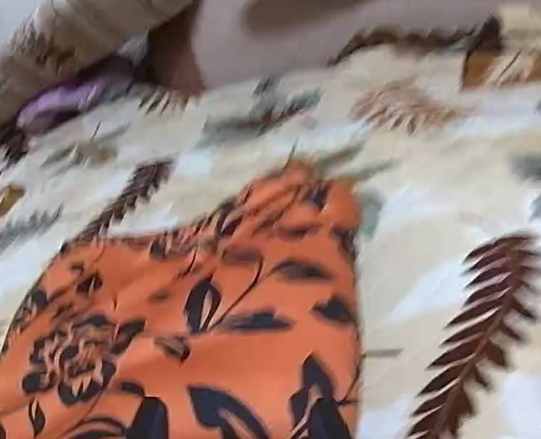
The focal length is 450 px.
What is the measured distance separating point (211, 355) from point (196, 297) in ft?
0.141

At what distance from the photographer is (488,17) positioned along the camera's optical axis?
1.760ft

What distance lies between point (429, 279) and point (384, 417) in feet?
0.350

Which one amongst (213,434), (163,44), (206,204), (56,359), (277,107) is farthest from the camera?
(163,44)

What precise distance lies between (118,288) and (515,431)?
252 millimetres

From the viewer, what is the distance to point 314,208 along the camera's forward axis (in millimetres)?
281

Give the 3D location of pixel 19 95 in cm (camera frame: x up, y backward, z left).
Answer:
(21.8, -63.1, 40.0)

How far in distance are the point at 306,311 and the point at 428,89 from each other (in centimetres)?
40.5

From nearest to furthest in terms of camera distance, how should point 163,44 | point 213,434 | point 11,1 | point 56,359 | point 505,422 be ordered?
point 213,434 < point 505,422 < point 56,359 < point 163,44 < point 11,1

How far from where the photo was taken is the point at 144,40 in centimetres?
75.3

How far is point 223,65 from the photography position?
672 mm

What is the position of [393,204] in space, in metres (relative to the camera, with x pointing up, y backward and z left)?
(0.014, -0.354, -0.100)

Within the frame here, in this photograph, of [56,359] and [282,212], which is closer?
[56,359]

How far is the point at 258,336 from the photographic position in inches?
7.91

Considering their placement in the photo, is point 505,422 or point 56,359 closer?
point 505,422

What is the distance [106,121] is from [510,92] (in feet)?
1.927

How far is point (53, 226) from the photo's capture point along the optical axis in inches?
18.99

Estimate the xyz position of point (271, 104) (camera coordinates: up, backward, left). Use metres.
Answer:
(0.153, -0.581, -0.003)

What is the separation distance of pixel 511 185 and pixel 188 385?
0.299 m

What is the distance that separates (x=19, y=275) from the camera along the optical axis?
417mm

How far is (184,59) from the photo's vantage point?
0.687m

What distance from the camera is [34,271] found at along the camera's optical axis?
1.361ft

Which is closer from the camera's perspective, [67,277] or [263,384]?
[263,384]
